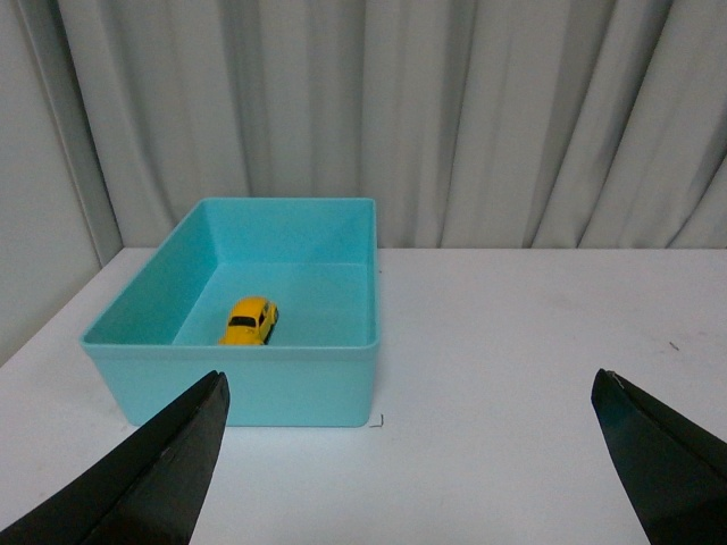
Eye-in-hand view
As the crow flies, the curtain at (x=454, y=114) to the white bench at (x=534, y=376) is 13.5 inches.
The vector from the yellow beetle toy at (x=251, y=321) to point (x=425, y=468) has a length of 8.7 inches.
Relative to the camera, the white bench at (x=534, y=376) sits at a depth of 18.5 inches.
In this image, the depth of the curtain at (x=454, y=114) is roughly 23.1 inches.
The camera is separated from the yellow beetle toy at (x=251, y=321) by 18.4 inches.
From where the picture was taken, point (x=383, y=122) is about 23.0 inches away.
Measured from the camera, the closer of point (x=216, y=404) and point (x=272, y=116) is point (x=216, y=404).
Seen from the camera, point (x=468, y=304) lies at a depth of 23.4 inches.
